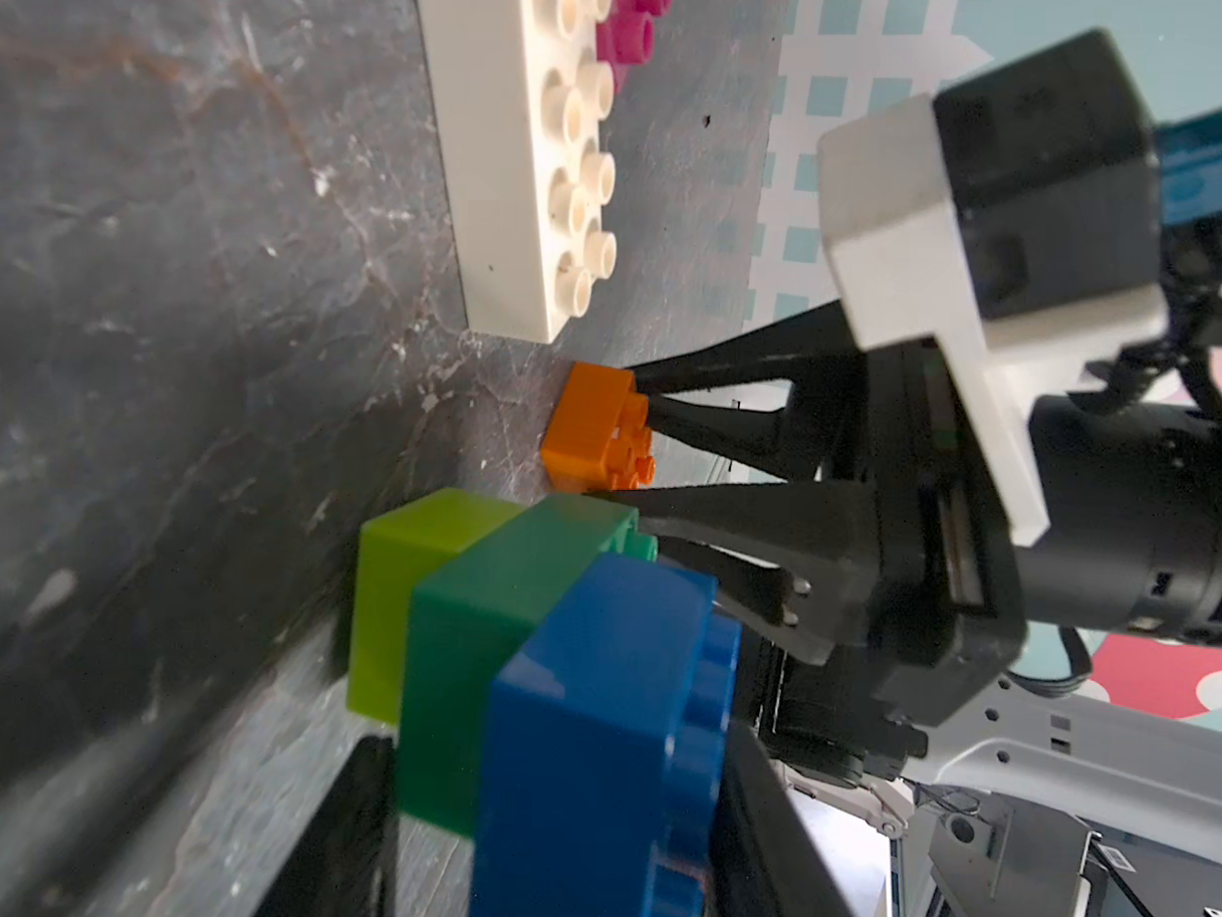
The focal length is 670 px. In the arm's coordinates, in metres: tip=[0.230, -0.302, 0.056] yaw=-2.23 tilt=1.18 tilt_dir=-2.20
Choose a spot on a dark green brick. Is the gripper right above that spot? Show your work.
Dark green brick: at (486, 638)
Where the gripper would land: (469, 750)
Offset right in the picture ~ 0.004 m
Offset up in the picture ~ 0.017 m
Picture right, in the arm's axes = (cos(yaw), sin(yaw)) = (cos(-2.23), sin(-2.23)) = (-0.612, -0.790)
Picture up, in the arm's axes = (-sin(yaw), cos(yaw)) = (0.790, -0.612)
Move = offset right * picture right + offset up * picture up = 0.004 * (-0.612, -0.790) + 0.017 * (0.790, -0.612) = (0.011, -0.014) m
New position = tip + move = (0.230, -0.302) + (0.011, -0.014) = (0.241, -0.316) m
Length of the move = sqrt(0.011**2 + (-0.014)**2) = 0.018 m
Lined up (within 0.02 m)? 0.018 < 0.02, so yes
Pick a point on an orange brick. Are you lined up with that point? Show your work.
Orange brick: at (595, 430)
Where the gripper would land: (469, 750)
Offset right in the picture ~ 0.106 m
Offset up in the picture ~ -0.005 m, after correcting for the viewing angle (in raw pixels, the point is above the landing spot)
Picture right, in the arm's axes = (cos(yaw), sin(yaw)) = (cos(-2.23), sin(-2.23)) = (-0.612, -0.790)
Picture up, in the arm's axes = (-sin(yaw), cos(yaw)) = (0.790, -0.612)
Move = offset right * picture right + offset up * picture up = 0.106 * (-0.612, -0.790) + (-0.005) * (0.790, -0.612) = (-0.069, -0.081) m
New position = tip + move = (0.230, -0.302) + (-0.069, -0.081) = (0.161, -0.383) m
Length of the move = sqrt((-0.069)**2 + (-0.081)**2) = 0.106 m
Lined up (within 0.02 m)? 0.106 >= 0.02, so no
